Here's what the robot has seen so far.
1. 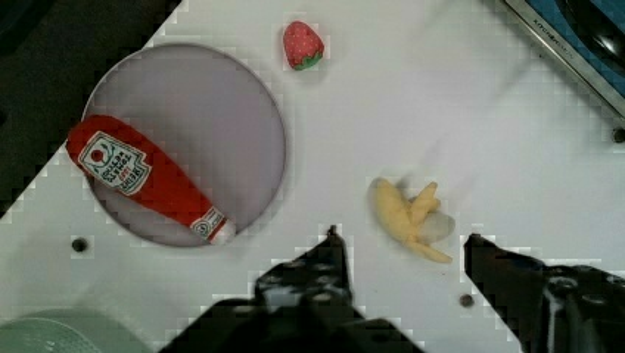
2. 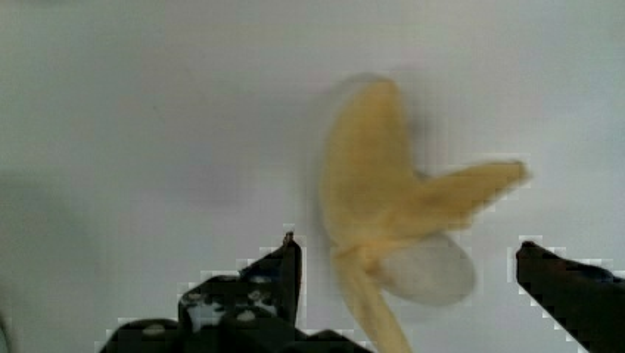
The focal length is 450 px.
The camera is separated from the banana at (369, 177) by 22 cm.
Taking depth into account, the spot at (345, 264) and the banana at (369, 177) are 4 cm apart.
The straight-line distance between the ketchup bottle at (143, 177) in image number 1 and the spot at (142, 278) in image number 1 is 14 cm.
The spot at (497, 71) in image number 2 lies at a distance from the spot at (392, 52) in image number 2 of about 5 cm.
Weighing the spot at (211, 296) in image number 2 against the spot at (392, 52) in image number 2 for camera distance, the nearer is the spot at (211, 296) in image number 2.
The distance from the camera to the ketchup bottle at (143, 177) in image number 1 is 51 cm.
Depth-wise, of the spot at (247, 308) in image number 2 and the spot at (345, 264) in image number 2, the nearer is the spot at (247, 308) in image number 2.
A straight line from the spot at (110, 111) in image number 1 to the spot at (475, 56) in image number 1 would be 46 cm long.
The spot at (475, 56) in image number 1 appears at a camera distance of 58 cm.
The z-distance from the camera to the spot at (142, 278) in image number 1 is 57 cm.
